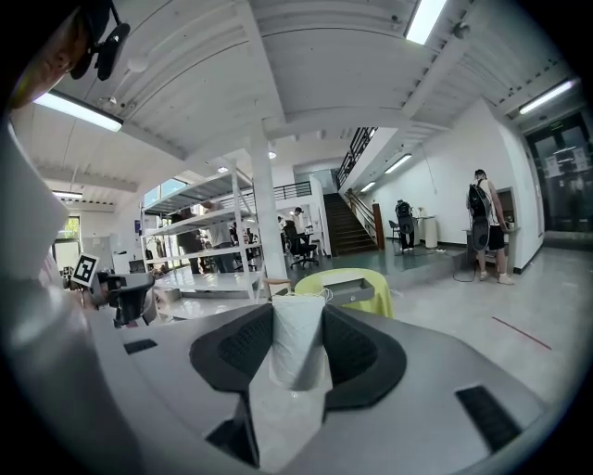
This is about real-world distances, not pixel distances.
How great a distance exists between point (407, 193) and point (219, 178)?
184.65 inches

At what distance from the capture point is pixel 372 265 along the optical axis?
8.091 ft

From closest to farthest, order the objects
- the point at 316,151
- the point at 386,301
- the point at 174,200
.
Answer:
the point at 386,301 → the point at 174,200 → the point at 316,151

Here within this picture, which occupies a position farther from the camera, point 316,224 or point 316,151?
point 316,151

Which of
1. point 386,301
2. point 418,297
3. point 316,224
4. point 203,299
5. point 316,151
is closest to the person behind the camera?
point 386,301

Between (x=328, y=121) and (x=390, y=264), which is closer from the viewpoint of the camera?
(x=328, y=121)

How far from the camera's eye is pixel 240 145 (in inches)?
77.10

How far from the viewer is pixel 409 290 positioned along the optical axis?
5.571 feet

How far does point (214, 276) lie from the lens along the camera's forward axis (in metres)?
1.884

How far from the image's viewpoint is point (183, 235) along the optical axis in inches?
87.71

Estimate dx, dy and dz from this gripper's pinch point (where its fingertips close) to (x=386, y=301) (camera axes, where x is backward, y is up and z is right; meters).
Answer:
(-0.585, -0.320, 0.518)

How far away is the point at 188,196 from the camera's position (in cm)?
171.5

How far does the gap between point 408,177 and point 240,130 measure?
4.378m

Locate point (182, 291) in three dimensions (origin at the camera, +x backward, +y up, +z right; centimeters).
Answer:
(-225.3, -111.9, -236.1)

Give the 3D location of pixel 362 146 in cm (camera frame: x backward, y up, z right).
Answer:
(-376.2, 286.6, 203.4)

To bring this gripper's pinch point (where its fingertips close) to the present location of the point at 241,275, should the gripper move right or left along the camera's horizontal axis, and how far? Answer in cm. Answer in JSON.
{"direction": "left", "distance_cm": 80.2}

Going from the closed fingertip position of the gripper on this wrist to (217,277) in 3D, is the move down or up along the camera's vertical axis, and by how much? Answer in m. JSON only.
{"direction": "down", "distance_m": 0.546}

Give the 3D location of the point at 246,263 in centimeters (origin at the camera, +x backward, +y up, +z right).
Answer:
(-140.2, -27.6, -53.8)

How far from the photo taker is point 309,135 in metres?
7.234

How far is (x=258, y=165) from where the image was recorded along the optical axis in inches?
71.16

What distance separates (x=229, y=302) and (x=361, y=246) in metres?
3.540

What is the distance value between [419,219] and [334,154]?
6.270m

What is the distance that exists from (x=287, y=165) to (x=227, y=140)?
6.354m

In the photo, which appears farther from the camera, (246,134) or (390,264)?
(390,264)

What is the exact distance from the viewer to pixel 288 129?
1.838 metres

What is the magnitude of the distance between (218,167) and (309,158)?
512.6 centimetres

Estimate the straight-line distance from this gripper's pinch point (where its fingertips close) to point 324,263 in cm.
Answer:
323.4
